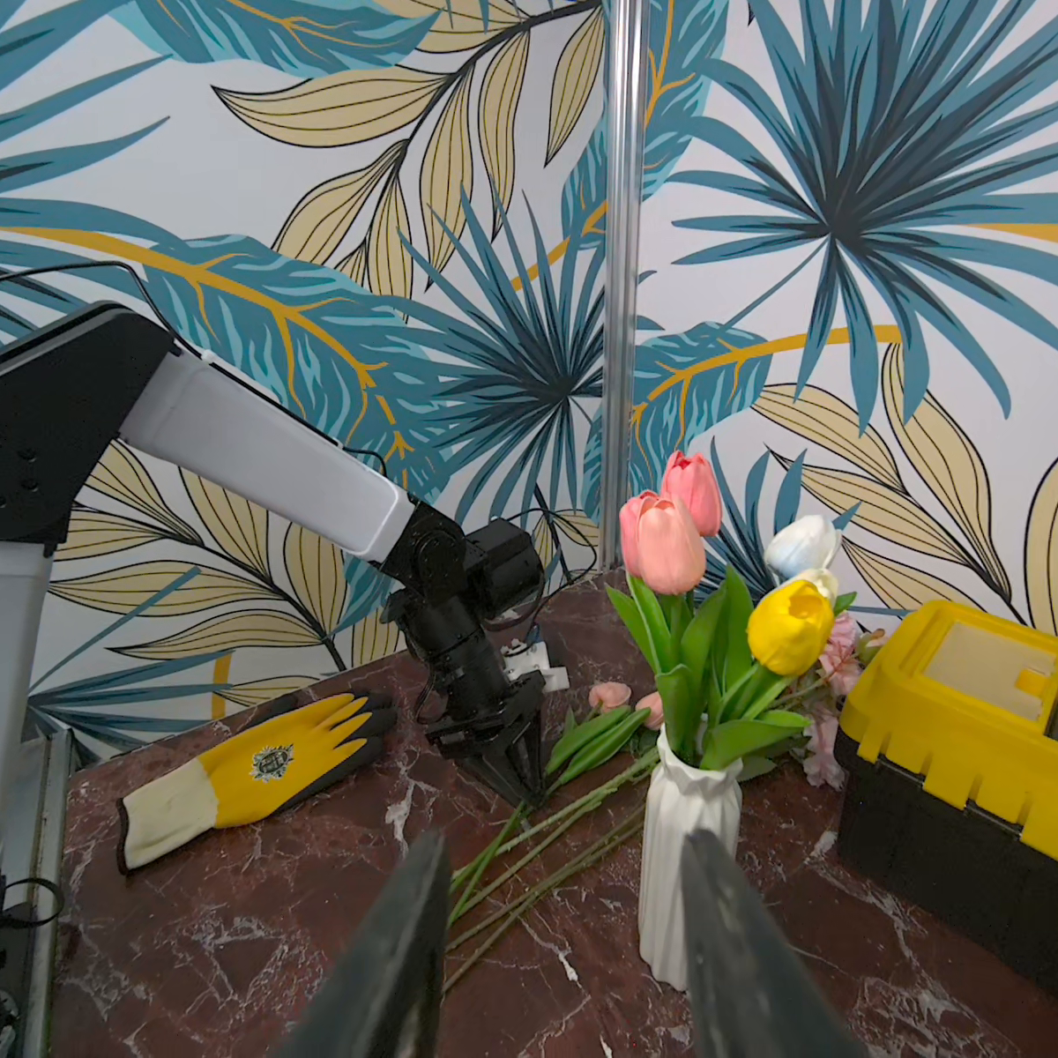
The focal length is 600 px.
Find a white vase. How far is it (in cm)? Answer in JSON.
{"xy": [691, 799], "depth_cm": 35.8}
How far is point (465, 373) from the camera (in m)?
0.767
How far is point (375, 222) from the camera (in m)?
0.647
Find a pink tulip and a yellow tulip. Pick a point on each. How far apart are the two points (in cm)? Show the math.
Pink tulip: at (691, 482), depth: about 30.6 cm
Yellow tulip: at (791, 622), depth: about 25.3 cm
Difference in the image plane: about 6.6 cm
Depth difference = 30.6 - 25.3 = 5.3 cm
Distance = sqrt(difference in the image plane^2 + depth difference^2) = sqrt(6.6^2 + 5.3^2) = 8.5 cm
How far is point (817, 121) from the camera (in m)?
0.597
